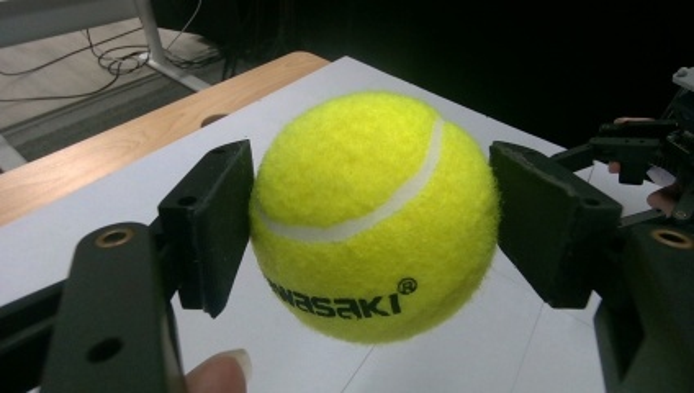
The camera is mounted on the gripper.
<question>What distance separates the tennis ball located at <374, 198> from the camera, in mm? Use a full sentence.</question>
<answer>The estimated depth of the tennis ball located at <374, 198> from the camera is 65 millimeters.</answer>
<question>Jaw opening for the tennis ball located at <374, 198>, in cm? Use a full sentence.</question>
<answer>Measured across, the tennis ball located at <374, 198> comes to 5.5 centimeters.</answer>
